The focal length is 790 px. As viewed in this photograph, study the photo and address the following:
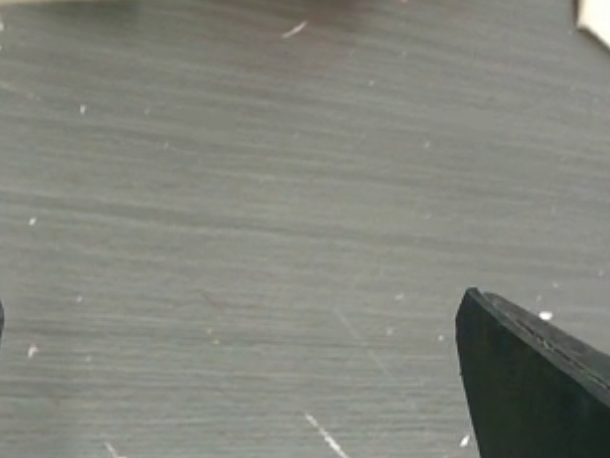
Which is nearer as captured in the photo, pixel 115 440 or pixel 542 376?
pixel 542 376

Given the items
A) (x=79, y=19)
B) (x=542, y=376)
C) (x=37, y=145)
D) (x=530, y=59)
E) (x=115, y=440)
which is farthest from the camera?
(x=530, y=59)

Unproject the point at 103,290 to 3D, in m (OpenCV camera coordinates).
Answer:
(-0.100, 0.030, 0.382)

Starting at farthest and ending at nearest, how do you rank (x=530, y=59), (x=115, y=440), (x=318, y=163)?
(x=530, y=59) → (x=318, y=163) → (x=115, y=440)

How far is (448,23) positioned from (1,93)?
1.078ft

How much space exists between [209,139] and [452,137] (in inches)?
6.91

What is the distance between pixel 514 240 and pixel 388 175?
0.096 m

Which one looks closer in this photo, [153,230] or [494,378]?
[494,378]

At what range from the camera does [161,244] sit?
0.407 metres

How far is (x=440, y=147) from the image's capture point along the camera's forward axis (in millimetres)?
524

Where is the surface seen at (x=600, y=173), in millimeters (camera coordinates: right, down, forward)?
(213, -40, 586)

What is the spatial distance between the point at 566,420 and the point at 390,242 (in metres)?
0.370

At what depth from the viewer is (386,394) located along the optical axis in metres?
0.433

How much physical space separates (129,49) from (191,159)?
76mm

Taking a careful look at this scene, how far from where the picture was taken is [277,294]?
42.6 centimetres

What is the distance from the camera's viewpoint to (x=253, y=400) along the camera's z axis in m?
0.396

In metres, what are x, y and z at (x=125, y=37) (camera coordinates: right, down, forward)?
(-0.104, -0.111, 0.446)

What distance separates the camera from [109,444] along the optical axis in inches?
13.98

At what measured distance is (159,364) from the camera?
0.381 metres

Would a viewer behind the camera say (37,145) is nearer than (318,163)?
Yes

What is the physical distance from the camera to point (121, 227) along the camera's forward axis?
399mm

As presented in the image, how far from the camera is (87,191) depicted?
39.8cm

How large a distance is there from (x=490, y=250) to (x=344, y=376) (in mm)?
143
